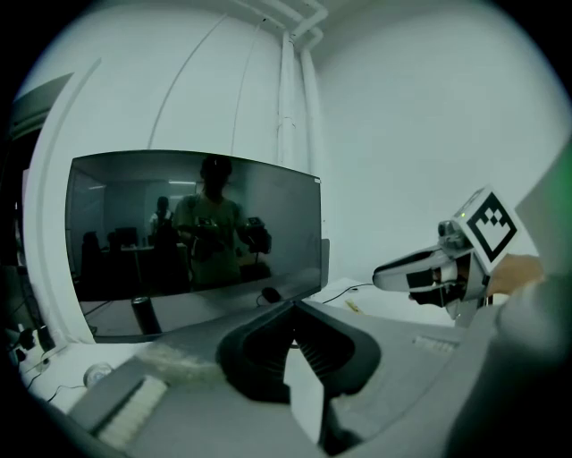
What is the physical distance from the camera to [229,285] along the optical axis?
0.824ft

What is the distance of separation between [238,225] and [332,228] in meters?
0.691

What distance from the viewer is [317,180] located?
0.390 metres

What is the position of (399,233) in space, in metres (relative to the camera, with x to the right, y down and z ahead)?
(0.531, 0.012, 0.542)

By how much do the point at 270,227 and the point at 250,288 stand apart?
144 millimetres

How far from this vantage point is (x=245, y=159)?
26.3 centimetres

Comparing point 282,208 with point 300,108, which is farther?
point 300,108

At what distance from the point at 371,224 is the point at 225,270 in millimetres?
702

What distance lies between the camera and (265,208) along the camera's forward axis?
29.6cm

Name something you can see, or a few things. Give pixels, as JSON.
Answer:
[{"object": "pale textured strip", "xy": [127, 411]}]

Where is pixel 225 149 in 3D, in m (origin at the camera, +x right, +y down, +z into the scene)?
(-0.244, -0.313, 0.442)

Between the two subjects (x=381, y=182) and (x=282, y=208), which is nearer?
(x=282, y=208)

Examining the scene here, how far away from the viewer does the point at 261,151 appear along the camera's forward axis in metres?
0.534

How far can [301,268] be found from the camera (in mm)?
364

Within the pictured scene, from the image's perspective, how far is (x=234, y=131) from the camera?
1.490 feet

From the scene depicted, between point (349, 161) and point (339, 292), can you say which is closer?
point (339, 292)

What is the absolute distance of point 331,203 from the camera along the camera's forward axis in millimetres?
834

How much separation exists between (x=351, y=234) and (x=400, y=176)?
0.405 metres
